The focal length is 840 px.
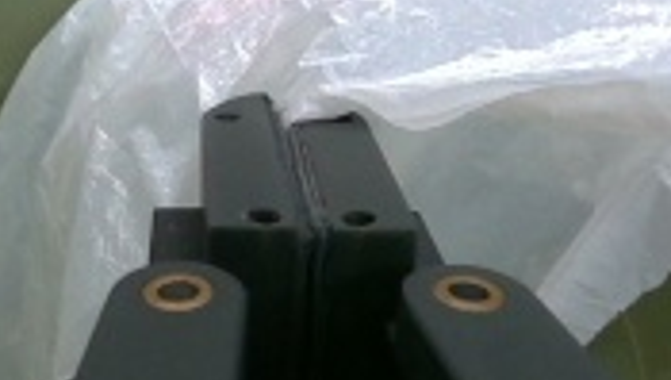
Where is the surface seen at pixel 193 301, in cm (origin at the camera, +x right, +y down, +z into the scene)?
(-1.2, 1.0, 7.0)

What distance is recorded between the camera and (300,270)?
0.278 ft

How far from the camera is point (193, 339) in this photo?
0.07m

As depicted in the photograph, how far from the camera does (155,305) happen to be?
6.9 cm

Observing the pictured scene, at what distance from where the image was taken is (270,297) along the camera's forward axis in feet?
0.28

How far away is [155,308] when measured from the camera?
2.68 inches

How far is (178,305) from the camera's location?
0.07 meters

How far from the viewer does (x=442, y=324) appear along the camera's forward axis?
71 mm

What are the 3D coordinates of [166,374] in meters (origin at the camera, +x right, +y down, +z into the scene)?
(-0.013, 0.014, 0.061)

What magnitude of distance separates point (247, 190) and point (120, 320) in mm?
28

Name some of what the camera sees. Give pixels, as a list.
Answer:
- bag (603, 59)

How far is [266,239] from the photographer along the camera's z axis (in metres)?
0.08
